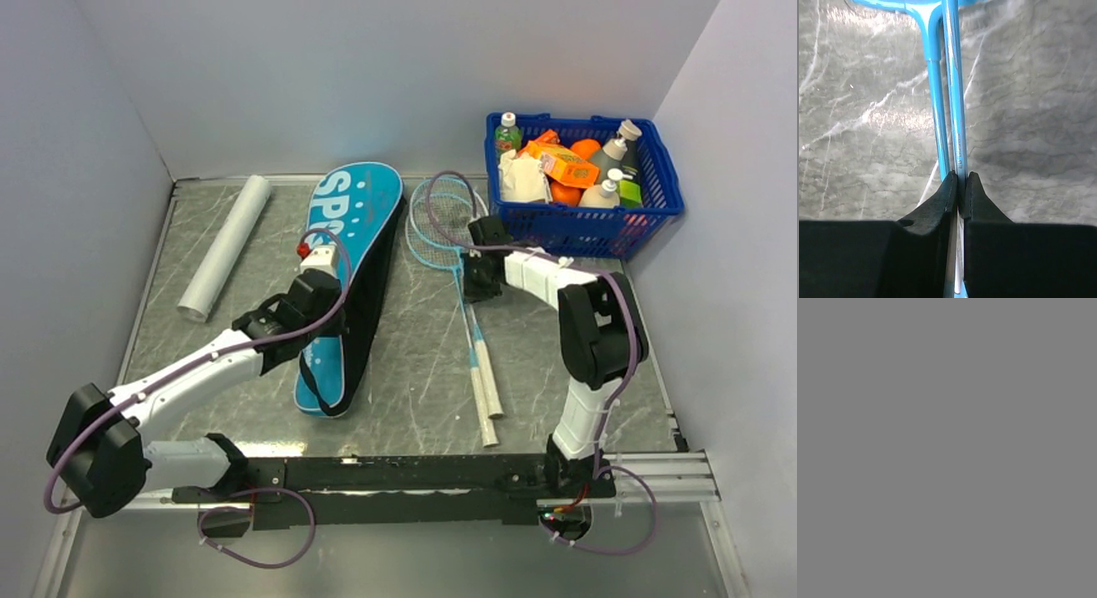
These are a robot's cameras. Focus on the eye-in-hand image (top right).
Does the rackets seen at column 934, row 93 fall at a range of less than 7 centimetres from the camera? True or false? False.
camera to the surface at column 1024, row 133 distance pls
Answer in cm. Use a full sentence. The range from the camera to the surface at column 1024, row 133 is 15.0 centimetres.
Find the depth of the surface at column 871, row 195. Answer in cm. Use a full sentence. From the lens, the surface at column 871, row 195 is about 20.2 centimetres away.
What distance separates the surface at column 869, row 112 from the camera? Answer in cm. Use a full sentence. The estimated depth of the surface at column 869, row 112 from the camera is 17.0 centimetres.
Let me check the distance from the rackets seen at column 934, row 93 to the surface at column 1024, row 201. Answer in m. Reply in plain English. Straight-line distance, the rackets seen at column 934, row 93 to the surface at column 1024, row 201: 0.099 metres.
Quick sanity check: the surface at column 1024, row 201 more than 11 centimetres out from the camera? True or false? True.
